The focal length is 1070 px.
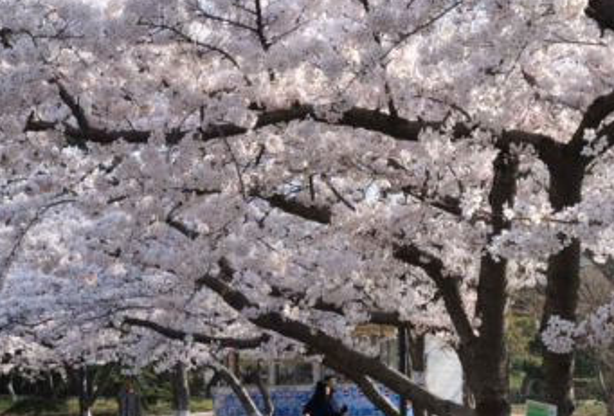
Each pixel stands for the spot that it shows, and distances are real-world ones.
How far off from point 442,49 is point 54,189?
14.8 ft

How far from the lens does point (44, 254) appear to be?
15.7 m

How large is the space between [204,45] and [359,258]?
12.4ft

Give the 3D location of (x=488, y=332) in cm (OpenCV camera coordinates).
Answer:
(162, 111, 953)

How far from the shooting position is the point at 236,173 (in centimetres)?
919

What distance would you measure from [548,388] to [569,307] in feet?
2.06

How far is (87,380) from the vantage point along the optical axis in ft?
93.3

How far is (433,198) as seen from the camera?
9548 millimetres

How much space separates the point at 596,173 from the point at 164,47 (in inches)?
178

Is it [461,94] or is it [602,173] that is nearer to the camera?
[461,94]

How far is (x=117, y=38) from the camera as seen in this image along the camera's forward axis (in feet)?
28.0

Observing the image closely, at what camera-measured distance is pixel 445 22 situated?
9484 millimetres

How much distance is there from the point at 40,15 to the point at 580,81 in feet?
15.7

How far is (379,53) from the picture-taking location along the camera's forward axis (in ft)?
25.3

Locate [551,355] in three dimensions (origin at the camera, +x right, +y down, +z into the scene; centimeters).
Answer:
(183, 111, 803)

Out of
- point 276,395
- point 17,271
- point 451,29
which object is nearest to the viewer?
point 451,29

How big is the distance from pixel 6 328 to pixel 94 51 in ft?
32.2

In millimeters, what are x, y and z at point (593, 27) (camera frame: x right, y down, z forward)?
(2039, -1283, 7675)

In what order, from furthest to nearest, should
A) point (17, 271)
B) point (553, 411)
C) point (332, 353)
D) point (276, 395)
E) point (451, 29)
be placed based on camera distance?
1. point (276, 395)
2. point (17, 271)
3. point (332, 353)
4. point (451, 29)
5. point (553, 411)

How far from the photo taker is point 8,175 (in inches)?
452

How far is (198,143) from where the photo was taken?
27.6 ft

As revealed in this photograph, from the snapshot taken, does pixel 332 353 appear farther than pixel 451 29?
Yes

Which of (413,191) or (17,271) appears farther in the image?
(17,271)
